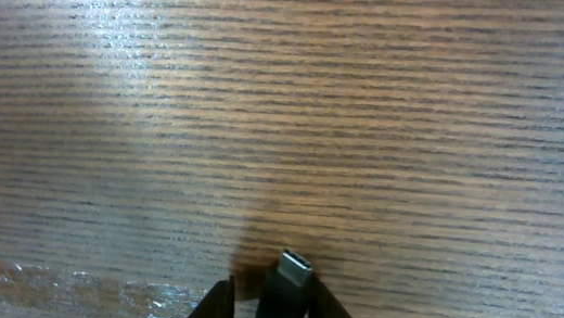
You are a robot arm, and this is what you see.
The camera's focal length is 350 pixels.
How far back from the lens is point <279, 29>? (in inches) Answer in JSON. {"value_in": 2.9}
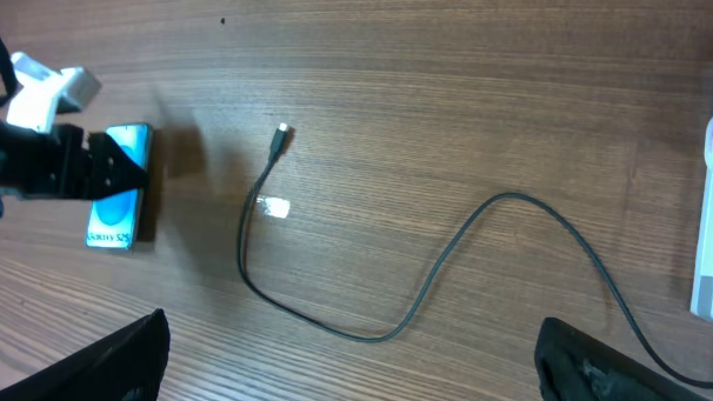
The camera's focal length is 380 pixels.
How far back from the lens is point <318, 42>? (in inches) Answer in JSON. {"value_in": 15.8}
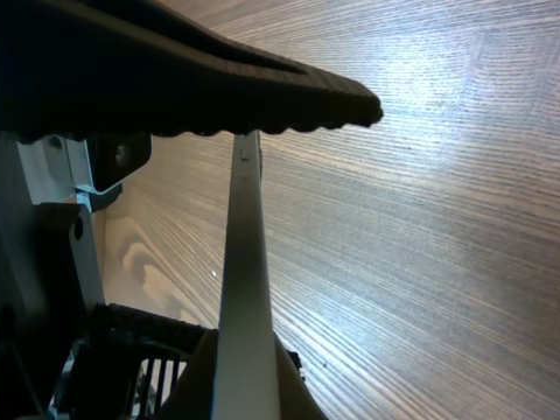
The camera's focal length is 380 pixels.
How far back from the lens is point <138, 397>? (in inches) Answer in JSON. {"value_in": 5.1}
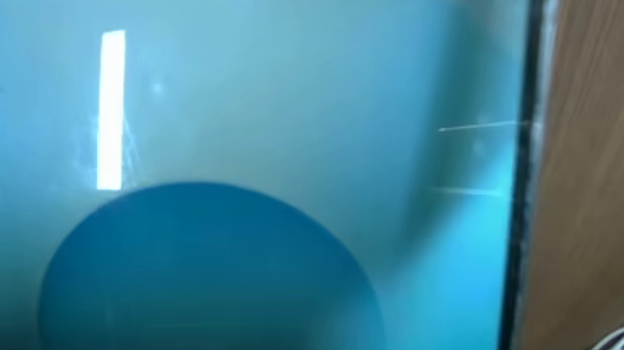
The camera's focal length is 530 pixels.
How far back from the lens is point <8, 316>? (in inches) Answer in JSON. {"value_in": 2.4}
